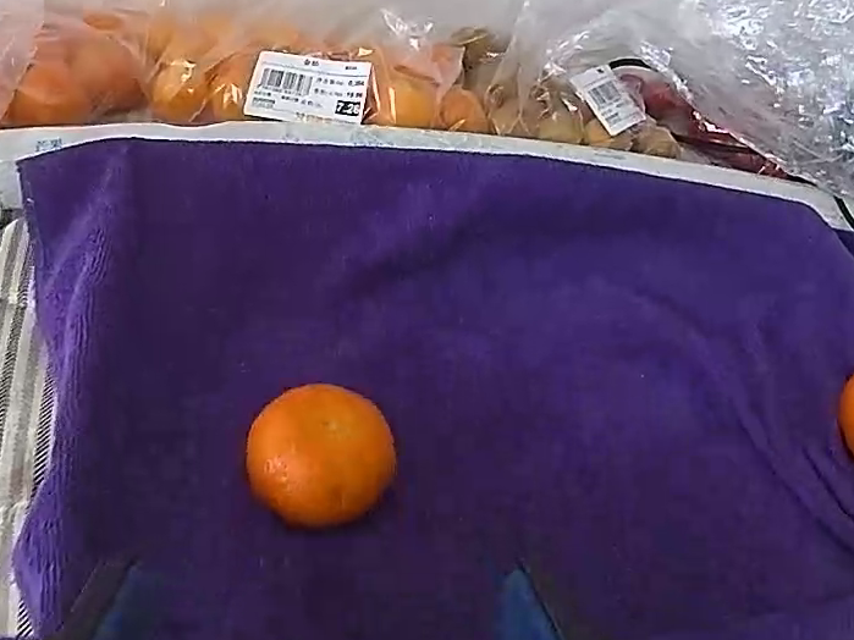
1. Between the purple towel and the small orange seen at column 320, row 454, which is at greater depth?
purple towel
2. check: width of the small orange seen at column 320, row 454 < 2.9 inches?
Yes
